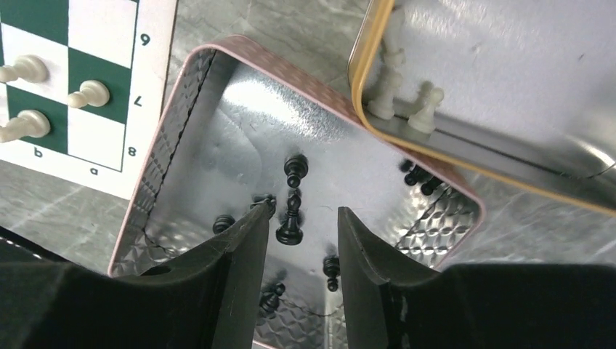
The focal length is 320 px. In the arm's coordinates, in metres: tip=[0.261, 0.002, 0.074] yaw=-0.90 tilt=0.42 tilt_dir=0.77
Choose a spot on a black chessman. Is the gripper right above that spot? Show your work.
Black chessman: at (431, 188)
Going straight down, the gripper lands at: (310, 157)
Gap right in the picture ≈ 0.077 m
Gap up in the picture ≈ -0.015 m
Picture right, in the arm's axes = (cos(yaw), sin(yaw)) = (cos(-0.90), sin(-0.90)) = (0.622, -0.783)
Picture up, in the arm's axes = (-sin(yaw), cos(yaw)) = (0.783, 0.622)
Move = gap right × picture right + gap up × picture up = 0.077 × (0.622, -0.783) + (-0.015) × (0.783, 0.622) = (0.036, -0.070) m
Target = tip + move = (0.261, 0.002) + (0.036, -0.070) = (0.297, -0.068) m
Length of the move = √(0.036² + (-0.070)²) = 0.079 m
Lined up (within 0.02 m)? 0.079 ≥ 0.02, so no
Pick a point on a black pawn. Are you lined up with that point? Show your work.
Black pawn: at (296, 165)
Going straight down, the gripper lands at: (310, 157)
Gap right in the picture ≈ -0.009 m
Gap up in the picture ≈ -0.003 m
Picture right, in the arm's axes = (cos(yaw), sin(yaw)) = (cos(-0.90), sin(-0.90)) = (0.622, -0.783)
Picture up, in the arm's axes = (-sin(yaw), cos(yaw)) = (0.783, 0.622)
Move = gap right × picture right + gap up × picture up = -0.009 × (0.622, -0.783) + (-0.003) × (0.783, 0.622) = (-0.008, 0.005) m
Target = tip + move = (0.261, 0.002) + (-0.008, 0.005) = (0.253, 0.007) m
Length of the move = √((-0.008)² + 0.005²) = 0.009 m
Lined up (within 0.02 m)? 0.009 < 0.02, so yes
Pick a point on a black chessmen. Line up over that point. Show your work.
Black chessmen: at (332, 267)
Going straight down, the gripper lands at: (310, 157)
Gap right in the picture ≈ 0.017 m
Gap up in the picture ≈ -0.090 m
Picture right, in the arm's axes = (cos(yaw), sin(yaw)) = (cos(-0.90), sin(-0.90)) = (0.622, -0.783)
Picture up, in the arm's axes = (-sin(yaw), cos(yaw)) = (0.783, 0.622)
Move = gap right × picture right + gap up × picture up = 0.017 × (0.622, -0.783) + (-0.090) × (0.783, 0.622) = (-0.060, -0.069) m
Target = tip + move = (0.261, 0.002) + (-0.060, -0.069) = (0.201, -0.067) m
Length of the move = √((-0.060)² + (-0.069)²) = 0.091 m
Lined up before the move (within 0.02 m)? 0.091 ≥ 0.02, so no
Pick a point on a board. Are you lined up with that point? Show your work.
Board: at (99, 40)
Going straight down, the gripper lands at: (310, 157)
Gap right in the picture ≈ -0.121 m
Gap up in the picture ≈ 0.072 m
Picture right, in the arm's axes = (cos(yaw), sin(yaw)) = (cos(-0.90), sin(-0.90)) = (0.622, -0.783)
Picture up, in the arm's axes = (-sin(yaw), cos(yaw)) = (0.783, 0.622)
Move = gap right × picture right + gap up × picture up = -0.121 × (0.622, -0.783) + 0.072 × (0.783, 0.622) = (-0.019, 0.140) m
Target = tip + move = (0.261, 0.002) + (-0.019, 0.140) = (0.242, 0.142) m
Length of the move = √((-0.019)² + 0.140²) = 0.141 m
Lined up (within 0.02 m)? 0.141 ≥ 0.02, so no
